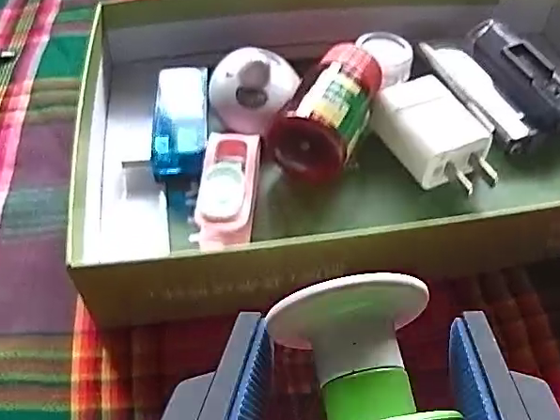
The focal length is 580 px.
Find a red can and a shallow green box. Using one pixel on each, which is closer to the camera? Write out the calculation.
Red can: at (326, 125), depth ≈ 20.3 cm
Shallow green box: at (170, 280), depth ≈ 15.9 cm
Compare the depths: 15.9 < 20.3
Closer: shallow green box
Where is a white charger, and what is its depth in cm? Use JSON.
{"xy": [435, 133], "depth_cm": 22.1}
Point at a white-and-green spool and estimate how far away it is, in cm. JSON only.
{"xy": [362, 376], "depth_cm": 10.4}
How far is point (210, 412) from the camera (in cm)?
8.7
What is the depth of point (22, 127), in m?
0.229
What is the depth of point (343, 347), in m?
0.109
